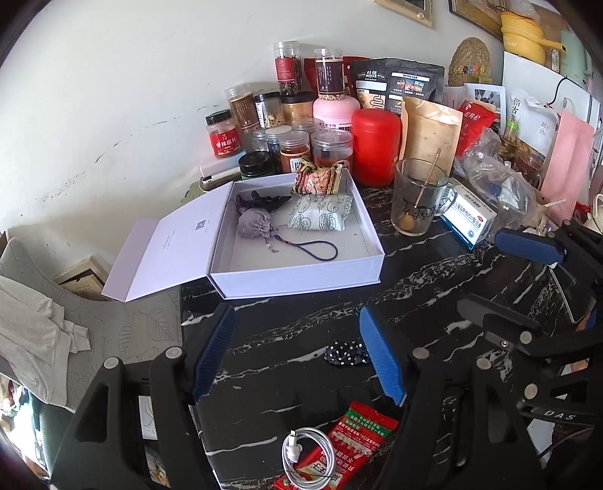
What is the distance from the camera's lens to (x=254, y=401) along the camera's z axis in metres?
0.219

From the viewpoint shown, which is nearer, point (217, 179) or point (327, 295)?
point (327, 295)

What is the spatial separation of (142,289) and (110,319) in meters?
0.535

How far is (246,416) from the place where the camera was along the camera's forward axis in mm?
206

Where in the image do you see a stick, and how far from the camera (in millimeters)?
(432, 167), 322 millimeters

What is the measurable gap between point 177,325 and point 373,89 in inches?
32.16

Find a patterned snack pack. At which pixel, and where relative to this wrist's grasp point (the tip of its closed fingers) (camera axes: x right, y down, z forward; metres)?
[320,216], offset (0.036, -0.076, 0.235)

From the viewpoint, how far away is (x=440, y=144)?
1.216ft

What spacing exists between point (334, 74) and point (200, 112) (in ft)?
1.063

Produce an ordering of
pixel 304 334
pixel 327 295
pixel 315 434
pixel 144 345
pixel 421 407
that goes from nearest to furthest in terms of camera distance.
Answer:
pixel 421 407
pixel 315 434
pixel 304 334
pixel 327 295
pixel 144 345

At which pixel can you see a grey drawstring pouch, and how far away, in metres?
[254,222], 0.379 metres

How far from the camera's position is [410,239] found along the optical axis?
36.4cm

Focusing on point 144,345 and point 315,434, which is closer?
point 315,434

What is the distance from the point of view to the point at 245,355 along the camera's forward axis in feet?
0.855

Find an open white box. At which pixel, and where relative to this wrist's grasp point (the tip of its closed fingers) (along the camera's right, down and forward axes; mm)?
[302, 275], offset (5, 6, 157)

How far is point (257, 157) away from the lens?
0.457 meters

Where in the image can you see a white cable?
(309, 456)

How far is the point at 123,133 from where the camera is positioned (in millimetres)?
407

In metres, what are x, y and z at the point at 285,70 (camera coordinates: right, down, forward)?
(-0.030, -0.388, 0.416)

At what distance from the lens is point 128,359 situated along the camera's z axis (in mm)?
505

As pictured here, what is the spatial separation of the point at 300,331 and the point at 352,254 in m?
0.144

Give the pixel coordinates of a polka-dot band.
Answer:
(345,352)

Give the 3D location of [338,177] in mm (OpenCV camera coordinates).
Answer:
(68, -109, 375)
